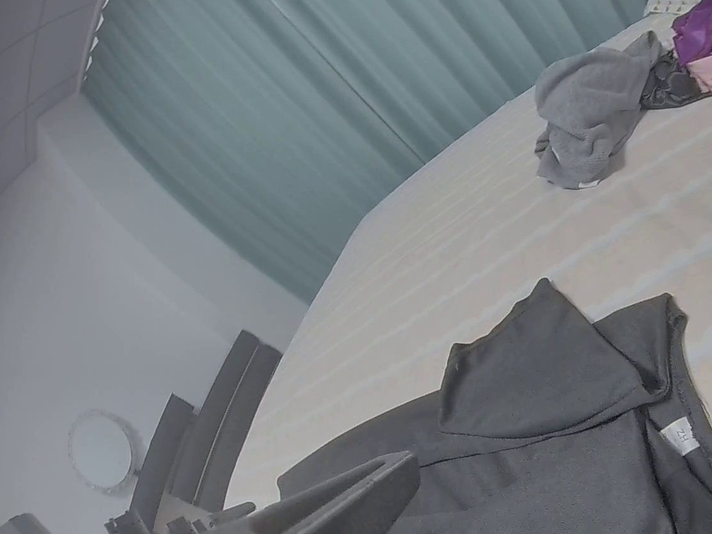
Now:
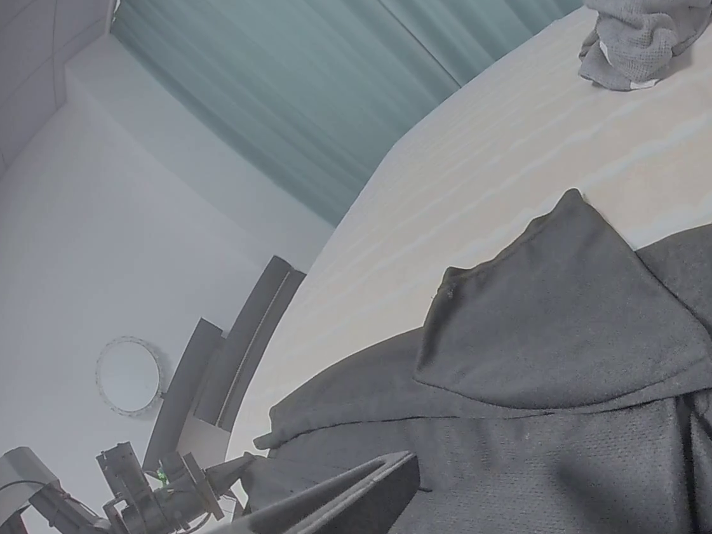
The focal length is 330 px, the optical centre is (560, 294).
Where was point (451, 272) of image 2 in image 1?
[456, 347]
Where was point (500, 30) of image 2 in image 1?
[457, 108]
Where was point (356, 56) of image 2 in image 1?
[321, 133]
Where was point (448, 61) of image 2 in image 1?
[409, 136]
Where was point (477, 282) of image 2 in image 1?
[478, 353]
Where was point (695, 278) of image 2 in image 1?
[631, 339]
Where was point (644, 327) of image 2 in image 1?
[603, 373]
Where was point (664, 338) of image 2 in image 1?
[615, 378]
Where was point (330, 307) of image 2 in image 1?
[327, 381]
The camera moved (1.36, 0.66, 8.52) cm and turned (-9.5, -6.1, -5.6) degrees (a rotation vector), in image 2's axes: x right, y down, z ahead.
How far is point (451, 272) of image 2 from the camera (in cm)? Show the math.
In image 1: (456, 347)
Lens distortion: small
Without the rotation = (456, 347) rotated by (9.5, 6.1, 5.6) degrees = (493, 283)
Shift in x = 493 - 451 = 42 px
Pixels from centre = 493 - 560 = -67 px
Depth = (focal length × move right - pixels from centre × move ahead) / shift = (330 × 1.36 - (-67) × 8.52) / 42 = (448.8 - (-570.84)) / 42 = 1019.64 / 42 = 24.3 cm
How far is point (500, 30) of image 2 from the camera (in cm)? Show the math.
In image 1: (457, 108)
Lens distortion: too large to triangulate
Estimated depth ≈ 119.7 cm
